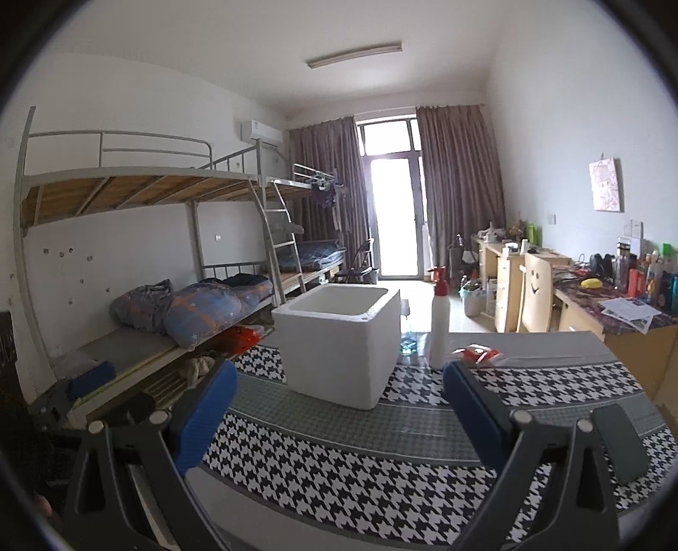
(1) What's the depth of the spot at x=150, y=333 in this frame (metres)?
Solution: 1.46
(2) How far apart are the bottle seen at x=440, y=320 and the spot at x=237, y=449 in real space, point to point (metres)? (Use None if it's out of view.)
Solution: 0.40
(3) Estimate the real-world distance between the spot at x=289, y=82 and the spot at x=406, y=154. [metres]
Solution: 2.08
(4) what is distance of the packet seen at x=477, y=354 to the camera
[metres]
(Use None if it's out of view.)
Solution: 0.45
